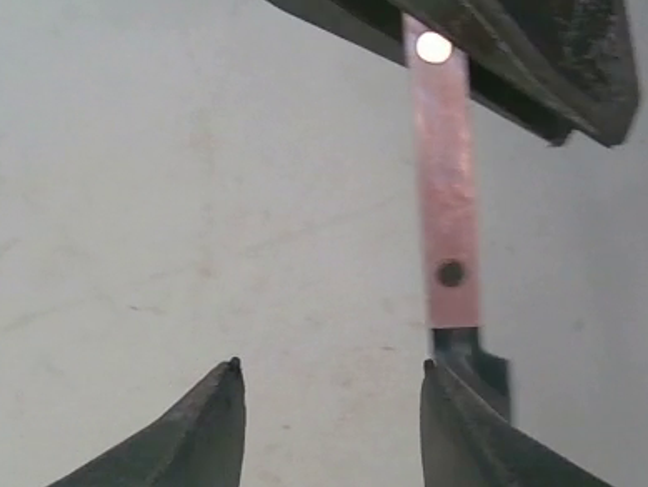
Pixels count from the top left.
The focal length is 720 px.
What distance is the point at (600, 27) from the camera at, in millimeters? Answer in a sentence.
Along the camera's viewing axis, the point at (600, 27) is 150 mm out.
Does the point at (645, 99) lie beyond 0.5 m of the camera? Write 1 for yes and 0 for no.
0
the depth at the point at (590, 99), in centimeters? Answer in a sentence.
In this image, the depth of the point at (590, 99) is roughly 15.2 cm.
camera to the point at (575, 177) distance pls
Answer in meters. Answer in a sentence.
Seen from the camera, the point at (575, 177) lies at a depth of 0.377 m.
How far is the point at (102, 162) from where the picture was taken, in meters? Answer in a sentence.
The point at (102, 162) has a depth from the camera of 0.336 m.
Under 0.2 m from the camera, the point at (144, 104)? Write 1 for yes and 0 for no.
0
